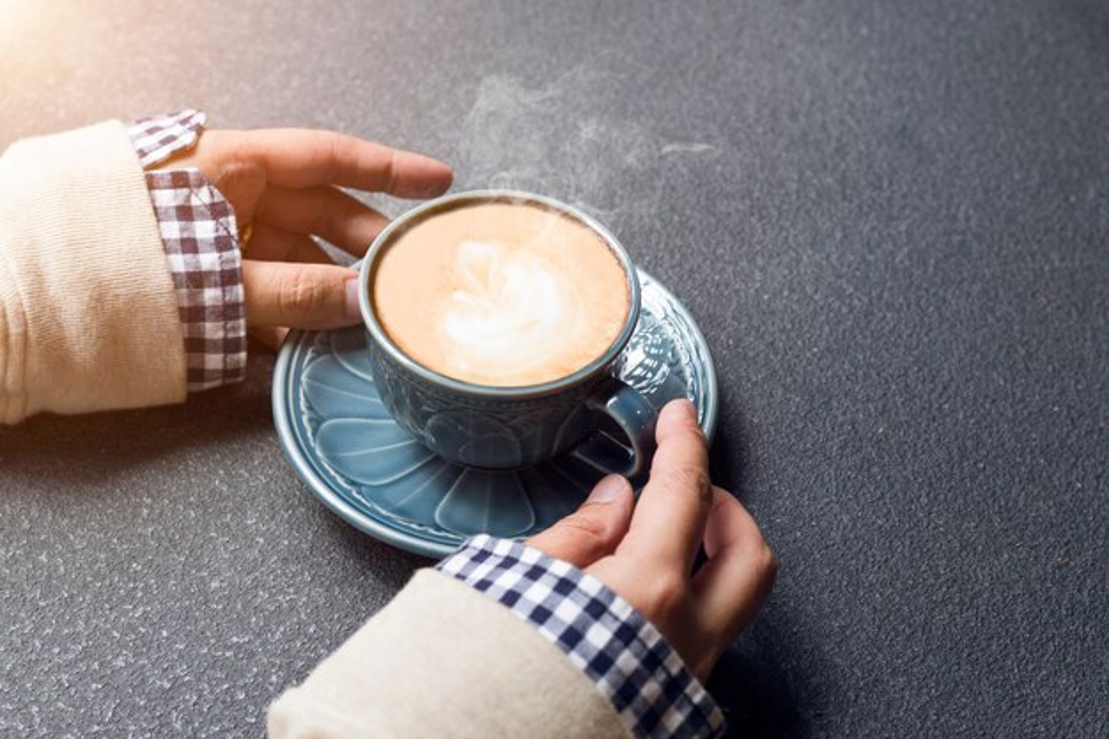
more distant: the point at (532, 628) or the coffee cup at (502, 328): the coffee cup at (502, 328)
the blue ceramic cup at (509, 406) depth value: 55 cm
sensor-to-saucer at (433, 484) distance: 59 cm
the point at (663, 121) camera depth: 76 cm
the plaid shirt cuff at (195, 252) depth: 60 cm
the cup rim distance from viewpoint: 55 cm
